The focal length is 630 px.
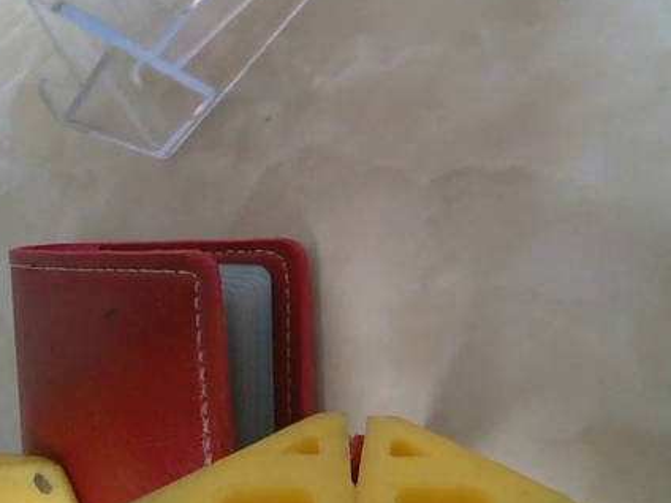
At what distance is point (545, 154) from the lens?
0.10 meters

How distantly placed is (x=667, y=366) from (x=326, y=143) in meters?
0.07

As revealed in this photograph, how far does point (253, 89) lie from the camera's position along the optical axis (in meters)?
0.13

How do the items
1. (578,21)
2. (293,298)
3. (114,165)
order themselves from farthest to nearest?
(114,165)
(293,298)
(578,21)

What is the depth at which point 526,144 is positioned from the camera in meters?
0.11

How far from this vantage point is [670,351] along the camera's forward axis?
0.319 feet

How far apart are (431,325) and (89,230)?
9.2 cm

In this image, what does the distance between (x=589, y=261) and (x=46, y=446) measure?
11.7 centimetres

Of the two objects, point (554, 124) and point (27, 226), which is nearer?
point (554, 124)

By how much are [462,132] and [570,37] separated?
24 mm

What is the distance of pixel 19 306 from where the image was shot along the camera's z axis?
0.458 feet

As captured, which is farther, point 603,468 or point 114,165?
point 114,165

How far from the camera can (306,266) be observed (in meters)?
0.12

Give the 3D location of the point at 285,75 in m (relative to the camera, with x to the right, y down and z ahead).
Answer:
(-0.010, -0.037, 0.128)

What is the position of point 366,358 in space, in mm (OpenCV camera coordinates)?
(6, 21, 123)

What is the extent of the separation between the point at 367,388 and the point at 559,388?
1.42 inches

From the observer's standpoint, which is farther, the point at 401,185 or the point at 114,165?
the point at 114,165

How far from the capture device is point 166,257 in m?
0.10

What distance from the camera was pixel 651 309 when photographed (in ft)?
0.32

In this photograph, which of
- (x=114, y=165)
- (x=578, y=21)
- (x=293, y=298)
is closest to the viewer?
(x=578, y=21)

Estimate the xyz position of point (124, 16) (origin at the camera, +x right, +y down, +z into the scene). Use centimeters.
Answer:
(-5.1, -5.7, 14.9)

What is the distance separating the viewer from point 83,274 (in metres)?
0.12

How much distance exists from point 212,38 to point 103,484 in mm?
95
